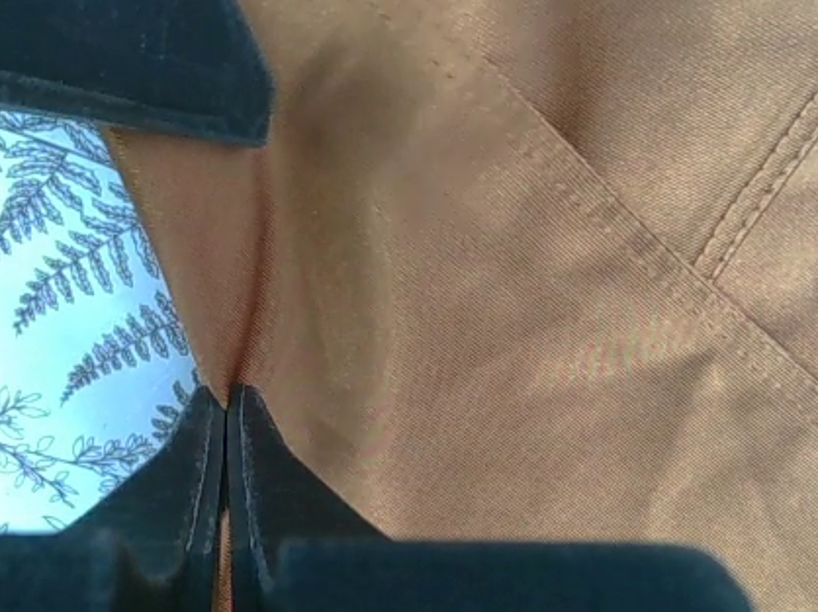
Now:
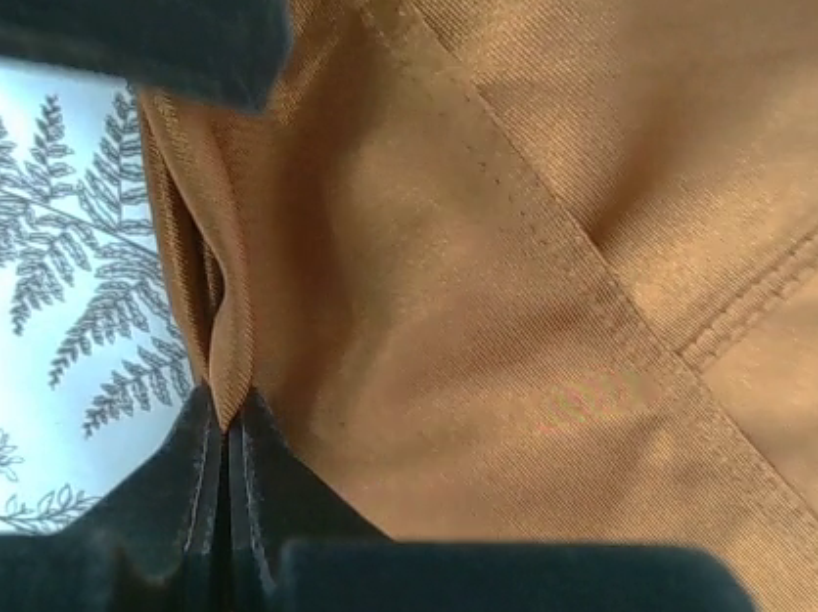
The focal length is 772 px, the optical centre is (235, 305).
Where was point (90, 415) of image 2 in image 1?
[19, 314]
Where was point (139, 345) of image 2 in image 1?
[57, 239]
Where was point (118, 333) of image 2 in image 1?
[35, 230]
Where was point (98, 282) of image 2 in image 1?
[11, 182]
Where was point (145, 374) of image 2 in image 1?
[66, 267]
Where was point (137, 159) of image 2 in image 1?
hidden
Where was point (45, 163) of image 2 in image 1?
out of view
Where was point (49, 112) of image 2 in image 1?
out of view
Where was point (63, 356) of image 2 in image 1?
out of view
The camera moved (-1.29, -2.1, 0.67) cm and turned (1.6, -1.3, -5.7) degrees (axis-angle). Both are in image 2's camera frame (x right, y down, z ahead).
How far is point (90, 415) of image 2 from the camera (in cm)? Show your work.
Same point in image 1: (19, 314)
Lens distortion: small
With the camera's turn undone = (19, 314) rotated by (-1.6, 1.3, 5.7) degrees = (37, 315)
Shift in y = 315 − 415 = -100 px
Pixels from centre = 315 − 305 = 10 px
Depth = (focal length × move down − pixels from centre × move ahead) ÷ shift = (772 × (-2.1) − 10 × 0.67) ÷ (-100) = (-1621.2 − 6.7) ÷ (-100) = -1627.9 ÷ (-100) = 16.3 cm
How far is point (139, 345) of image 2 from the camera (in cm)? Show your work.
Same point in image 1: (57, 239)
Lens distortion: small
With the camera's turn undone = (57, 239) rotated by (-1.6, 1.3, 5.7) degrees = (82, 245)
Shift in y = 245 − 345 = -100 px
Pixels from centre = 245 − 305 = -60 px
Depth = (focal length × move down − pixels from centre × move ahead) ÷ shift = (772 × (-2.1) − (-60) × 0.67) ÷ (-100) = (-1621.2 − (-40.2)) ÷ (-100) = -1581 ÷ (-100) = 15.8 cm
